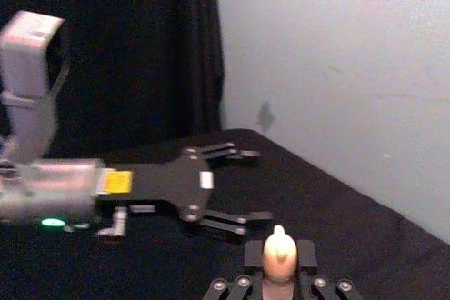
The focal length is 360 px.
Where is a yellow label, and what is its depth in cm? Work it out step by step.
Position in the image: (117, 181)
Opposite edges: (105, 182), (131, 182)
Size in pixels = 131 - 105 = 26 px
Real size ≈ 2.2 cm
Distance = focal length * real size / size in pixels = 360 * 2.2 / 26 = 30.5 cm
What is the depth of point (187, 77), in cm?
92.5
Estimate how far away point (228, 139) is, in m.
0.809
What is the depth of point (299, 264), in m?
0.144
